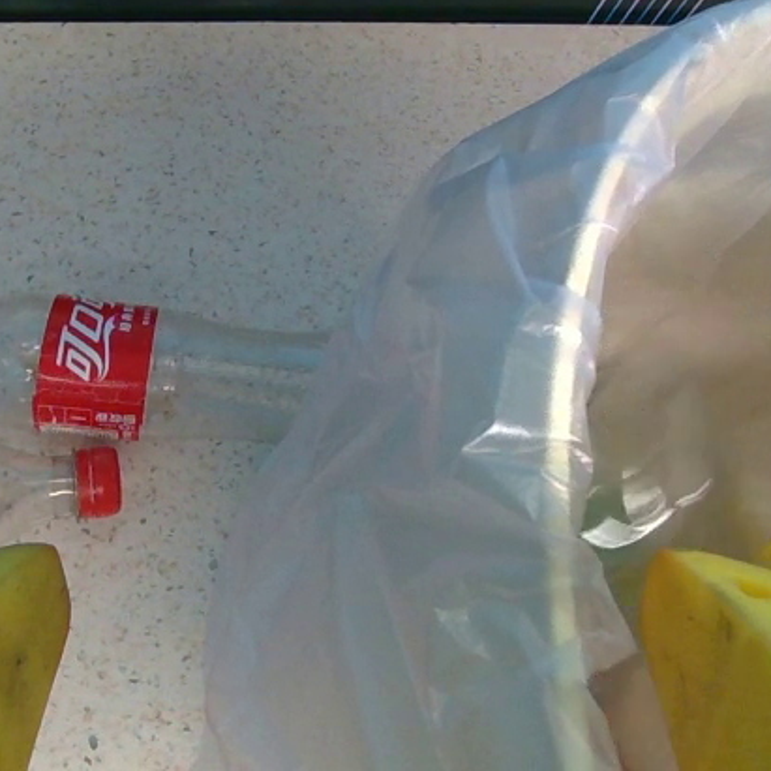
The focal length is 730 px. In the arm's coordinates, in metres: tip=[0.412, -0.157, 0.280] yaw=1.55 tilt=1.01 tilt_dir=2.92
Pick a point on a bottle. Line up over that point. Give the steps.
Bottle: pixel (68, 366)
Where the gripper would land: (170, 681)
Gap right in the picture: about -0.061 m
Gap up in the picture: about 0.115 m
Picture right, in the arm's axes = (cos(yaw), sin(yaw)) = (cos(1.55), sin(1.55)) = (0.021, 1.000)
Picture up, in the arm's axes = (-sin(yaw), cos(yaw)) = (-1.000, 0.021)
Move = gap right * picture right + gap up * picture up = -0.061 * (0.021, 1.000) + 0.115 * (-1.000, 0.021) = (-0.116, -0.059) m
New position = tip + move = (0.412, -0.157) + (-0.116, -0.059) = (0.296, -0.216) m
Length of the move = sqrt((-0.116)^2 + (-0.059)^2) = 0.130 m
Already lined up (within 0.02 m)? 0.130 >= 0.02, so no
